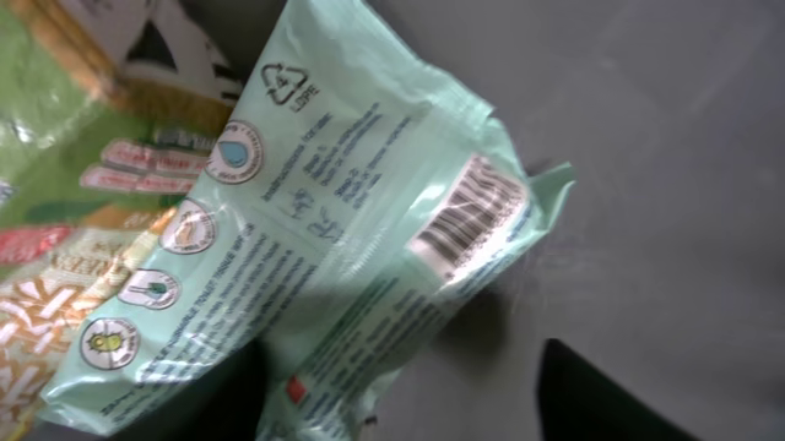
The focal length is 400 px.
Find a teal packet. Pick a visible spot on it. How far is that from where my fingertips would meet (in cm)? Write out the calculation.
Where the fingertips would meet: pixel (389, 362), depth ~ 9.5 cm
Teal packet: pixel (363, 207), depth ~ 8.1 cm
Ahead = object depth - fingertip depth = 8.1 - 9.5 = -1.4 cm
Right of the fingertips ~ -0.5 cm
Down from the fingertips ~ -3.7 cm
Distance = sqrt(ahead**2 + right**2 + down**2) = sqrt((-1.4)**2 + (-0.5)**2 + (-3.7)**2) = 4.0 cm
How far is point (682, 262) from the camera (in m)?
0.11
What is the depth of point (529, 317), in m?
0.11
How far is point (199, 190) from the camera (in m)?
0.09
